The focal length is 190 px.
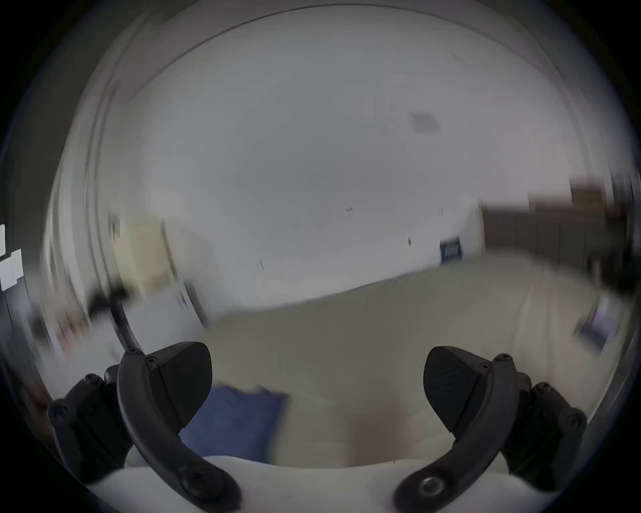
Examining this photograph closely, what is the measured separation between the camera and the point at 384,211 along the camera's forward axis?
1.090 meters

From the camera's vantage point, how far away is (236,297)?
1255mm

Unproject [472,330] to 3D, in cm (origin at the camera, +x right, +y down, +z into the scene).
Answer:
(46.4, 22.2, 42.8)

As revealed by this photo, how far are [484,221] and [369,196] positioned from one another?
32.93 inches

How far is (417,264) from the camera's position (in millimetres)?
1146

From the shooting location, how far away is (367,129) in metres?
0.984

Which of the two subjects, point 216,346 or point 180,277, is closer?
point 216,346

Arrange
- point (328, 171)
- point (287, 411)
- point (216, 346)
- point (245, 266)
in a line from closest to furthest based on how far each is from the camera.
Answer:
point (287, 411)
point (216, 346)
point (328, 171)
point (245, 266)

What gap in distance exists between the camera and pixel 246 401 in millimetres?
447

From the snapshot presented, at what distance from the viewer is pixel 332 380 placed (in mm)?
468

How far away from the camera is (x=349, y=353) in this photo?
1.858 ft

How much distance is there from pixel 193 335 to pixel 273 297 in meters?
0.651

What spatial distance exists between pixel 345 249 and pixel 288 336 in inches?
24.13

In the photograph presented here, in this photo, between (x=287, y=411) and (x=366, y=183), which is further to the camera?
(x=366, y=183)

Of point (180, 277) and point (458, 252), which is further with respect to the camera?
point (180, 277)

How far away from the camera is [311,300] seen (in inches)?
44.74

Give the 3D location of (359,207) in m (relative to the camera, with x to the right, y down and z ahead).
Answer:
(0.233, -0.296, 1.094)

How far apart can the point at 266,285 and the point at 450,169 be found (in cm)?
148.0

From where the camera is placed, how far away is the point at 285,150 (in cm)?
103.7

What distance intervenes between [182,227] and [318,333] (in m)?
1.237

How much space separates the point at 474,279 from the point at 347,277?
28.88 inches

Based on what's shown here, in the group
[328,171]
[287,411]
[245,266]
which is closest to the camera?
[287,411]

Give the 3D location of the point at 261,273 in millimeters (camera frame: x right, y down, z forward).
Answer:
(-391, 108, 1207)
